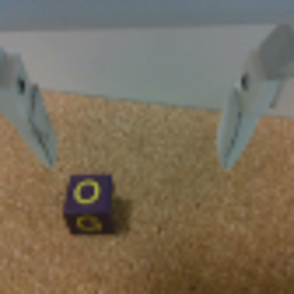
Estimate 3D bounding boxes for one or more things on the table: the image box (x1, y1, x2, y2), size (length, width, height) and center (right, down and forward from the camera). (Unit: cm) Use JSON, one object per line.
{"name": "purple cube", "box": [63, 175, 116, 234], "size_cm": [3.6, 3.6, 3.4], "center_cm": [-4.4, 4.7, 29.6]}

